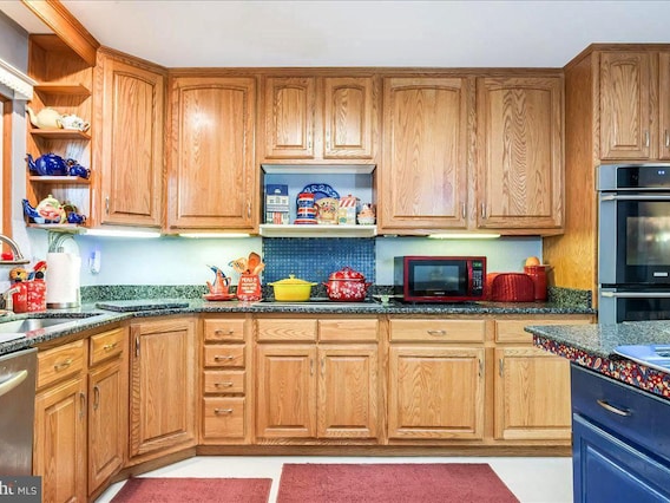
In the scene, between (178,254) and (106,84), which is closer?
(106,84)

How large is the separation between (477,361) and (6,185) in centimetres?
263

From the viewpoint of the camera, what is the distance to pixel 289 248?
10.9 ft

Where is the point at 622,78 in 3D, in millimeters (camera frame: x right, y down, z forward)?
(1599, -962, 2766)

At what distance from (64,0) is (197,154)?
1003 mm

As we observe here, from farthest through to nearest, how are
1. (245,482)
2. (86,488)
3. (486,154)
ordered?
(486,154), (245,482), (86,488)

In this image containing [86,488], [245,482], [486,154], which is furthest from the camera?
[486,154]

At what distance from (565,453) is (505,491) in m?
0.63

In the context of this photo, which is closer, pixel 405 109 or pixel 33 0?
pixel 33 0

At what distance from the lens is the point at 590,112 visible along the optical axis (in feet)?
9.15

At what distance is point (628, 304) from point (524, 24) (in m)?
1.57

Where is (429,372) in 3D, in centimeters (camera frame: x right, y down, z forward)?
(53, 67, 276)

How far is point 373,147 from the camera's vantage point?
3030mm

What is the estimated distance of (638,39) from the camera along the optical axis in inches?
106

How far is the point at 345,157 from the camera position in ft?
9.98

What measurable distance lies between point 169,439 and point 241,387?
0.45 metres

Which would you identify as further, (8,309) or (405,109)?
(405,109)

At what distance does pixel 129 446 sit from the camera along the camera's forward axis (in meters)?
2.50

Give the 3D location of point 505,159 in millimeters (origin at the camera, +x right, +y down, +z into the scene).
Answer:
(1038, -557, 3028)

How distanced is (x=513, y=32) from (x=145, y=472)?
2973 mm

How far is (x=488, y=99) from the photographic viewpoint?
3046 mm

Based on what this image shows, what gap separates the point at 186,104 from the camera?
3.03 meters

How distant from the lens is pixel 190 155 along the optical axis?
3.01m
